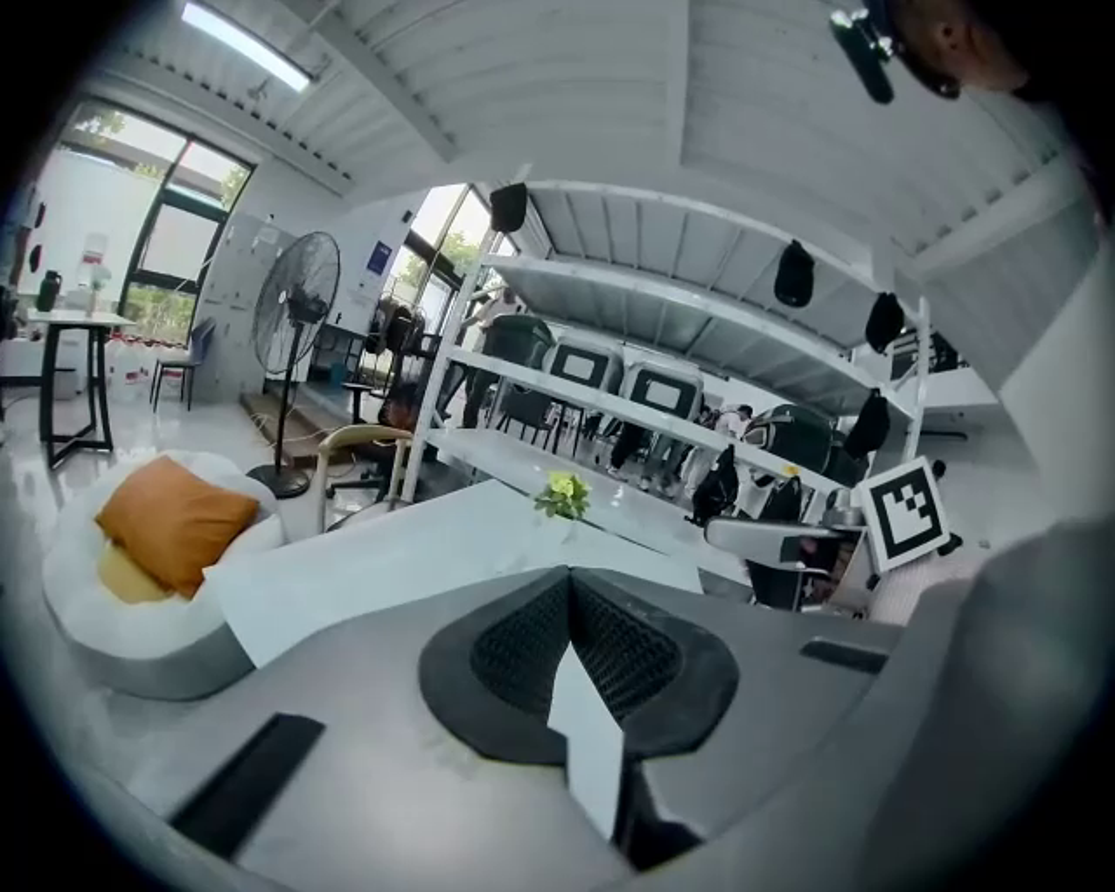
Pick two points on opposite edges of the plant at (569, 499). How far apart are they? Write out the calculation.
True size: about 9.8 cm
Endpoints: (545, 487), (585, 507)
Size in pixels = sqrt((585 - 545)^2 + (507 - 487)^2) = 45 px
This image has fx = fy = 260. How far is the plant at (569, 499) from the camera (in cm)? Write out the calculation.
Depth = focal length * true size / size in pixels = 260 * 9.8 / 45 = 56.6 cm
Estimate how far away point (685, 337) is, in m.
1.109
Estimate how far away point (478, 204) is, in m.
4.216
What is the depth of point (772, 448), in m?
0.850
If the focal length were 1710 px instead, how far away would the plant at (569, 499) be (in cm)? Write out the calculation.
Depth = focal length * true size / size in pixels = 1710 * 9.8 / 45 = 372.4 cm
